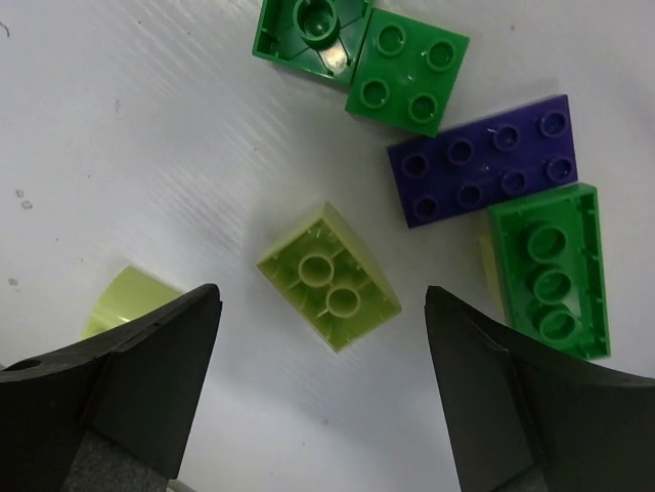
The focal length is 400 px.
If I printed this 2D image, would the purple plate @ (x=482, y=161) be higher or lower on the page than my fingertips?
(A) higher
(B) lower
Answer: A
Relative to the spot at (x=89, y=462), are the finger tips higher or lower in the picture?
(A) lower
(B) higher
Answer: B
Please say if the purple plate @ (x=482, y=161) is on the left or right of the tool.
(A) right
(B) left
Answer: A
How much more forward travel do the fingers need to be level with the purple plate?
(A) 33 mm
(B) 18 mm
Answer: A
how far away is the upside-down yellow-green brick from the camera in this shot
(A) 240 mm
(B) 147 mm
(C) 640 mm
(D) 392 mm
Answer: B
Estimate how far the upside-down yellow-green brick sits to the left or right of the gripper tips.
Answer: right: 3 mm
